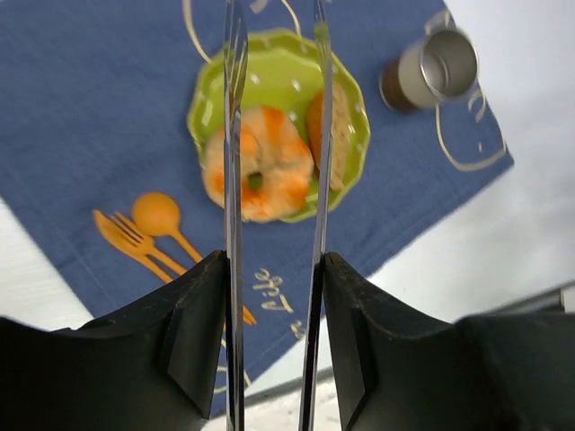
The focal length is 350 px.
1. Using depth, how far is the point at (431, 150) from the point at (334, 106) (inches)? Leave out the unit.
5.9
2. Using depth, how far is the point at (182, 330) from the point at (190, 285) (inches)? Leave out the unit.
0.8
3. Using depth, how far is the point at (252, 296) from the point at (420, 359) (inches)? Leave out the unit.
13.6
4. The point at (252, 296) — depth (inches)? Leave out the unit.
15.0
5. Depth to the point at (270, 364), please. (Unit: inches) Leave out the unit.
15.3
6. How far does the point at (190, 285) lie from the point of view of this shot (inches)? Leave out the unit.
4.1
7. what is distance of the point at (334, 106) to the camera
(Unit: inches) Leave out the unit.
15.4
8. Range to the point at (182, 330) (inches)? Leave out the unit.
3.4
